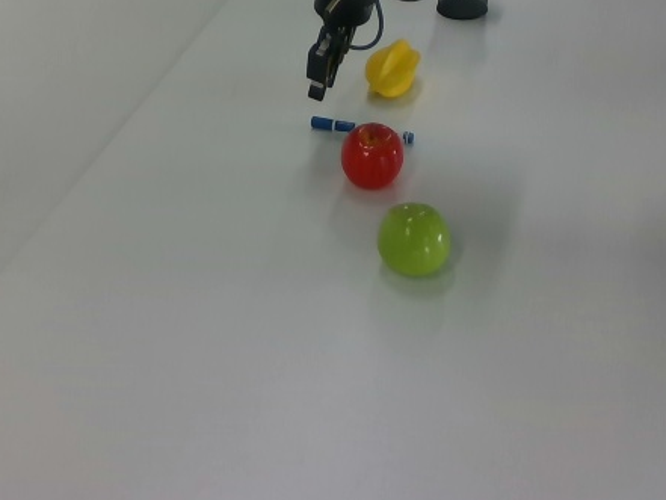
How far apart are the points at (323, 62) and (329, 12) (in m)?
0.06
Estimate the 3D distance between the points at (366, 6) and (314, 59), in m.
0.09
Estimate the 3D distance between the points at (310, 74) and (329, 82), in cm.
8.1
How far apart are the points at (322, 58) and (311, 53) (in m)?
0.01
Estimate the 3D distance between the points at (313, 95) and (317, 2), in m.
0.14
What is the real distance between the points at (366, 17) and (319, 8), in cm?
5.9
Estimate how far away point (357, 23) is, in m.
1.14
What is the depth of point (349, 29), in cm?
118.7
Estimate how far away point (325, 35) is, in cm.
115.3
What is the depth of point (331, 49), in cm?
116.6
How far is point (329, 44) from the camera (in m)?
1.15
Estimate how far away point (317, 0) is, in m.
1.15
